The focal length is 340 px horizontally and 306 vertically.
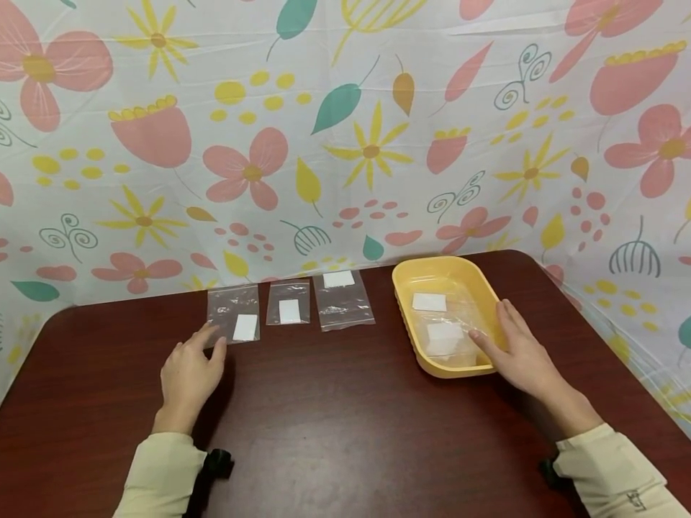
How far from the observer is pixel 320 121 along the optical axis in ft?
1.469

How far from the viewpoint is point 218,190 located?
19.89 inches

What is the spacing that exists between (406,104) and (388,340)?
416mm

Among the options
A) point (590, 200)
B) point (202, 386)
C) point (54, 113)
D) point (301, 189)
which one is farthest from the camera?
point (590, 200)

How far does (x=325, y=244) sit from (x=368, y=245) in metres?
0.084

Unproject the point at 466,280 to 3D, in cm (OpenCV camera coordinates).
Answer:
(23.1, 4.5, 66.9)

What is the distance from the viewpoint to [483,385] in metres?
0.550

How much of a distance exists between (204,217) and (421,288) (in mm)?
425

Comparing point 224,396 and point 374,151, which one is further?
point 224,396

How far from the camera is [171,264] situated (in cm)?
62.0

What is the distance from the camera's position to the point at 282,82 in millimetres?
405

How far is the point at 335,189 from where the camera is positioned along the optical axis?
0.533m

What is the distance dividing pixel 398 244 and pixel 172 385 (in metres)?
0.464

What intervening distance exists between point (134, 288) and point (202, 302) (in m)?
0.140

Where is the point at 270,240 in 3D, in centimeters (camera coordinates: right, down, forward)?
(-13.7, -3.8, 61.7)

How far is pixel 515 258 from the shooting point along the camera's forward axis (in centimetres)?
76.4

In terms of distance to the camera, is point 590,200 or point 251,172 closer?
point 251,172

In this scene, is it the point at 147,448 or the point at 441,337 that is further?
the point at 441,337

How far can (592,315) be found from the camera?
0.663 metres

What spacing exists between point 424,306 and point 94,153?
1.885 feet

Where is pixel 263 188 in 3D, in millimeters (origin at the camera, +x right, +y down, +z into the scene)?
(-126, -121, 520)

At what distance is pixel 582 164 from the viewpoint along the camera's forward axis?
587 mm

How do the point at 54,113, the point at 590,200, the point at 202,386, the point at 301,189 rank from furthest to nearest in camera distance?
1. the point at 590,200
2. the point at 301,189
3. the point at 202,386
4. the point at 54,113
